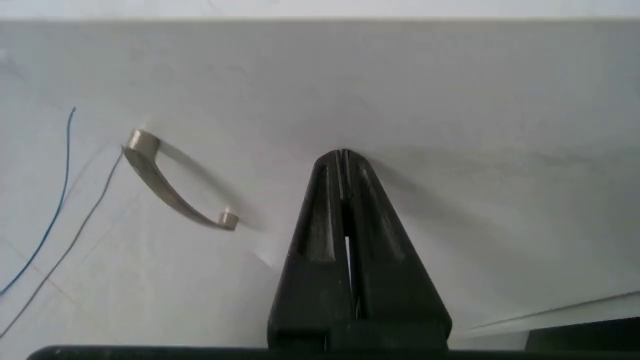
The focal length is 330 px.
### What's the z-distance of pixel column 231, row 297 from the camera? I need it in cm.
87.0 cm

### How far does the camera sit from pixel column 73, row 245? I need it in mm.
1079 mm

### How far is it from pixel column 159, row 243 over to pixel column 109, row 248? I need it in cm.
18.8 cm

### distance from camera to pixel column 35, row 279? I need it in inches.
40.4 in

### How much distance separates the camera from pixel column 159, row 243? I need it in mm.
1005 mm

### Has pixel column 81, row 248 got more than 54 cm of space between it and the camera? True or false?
true

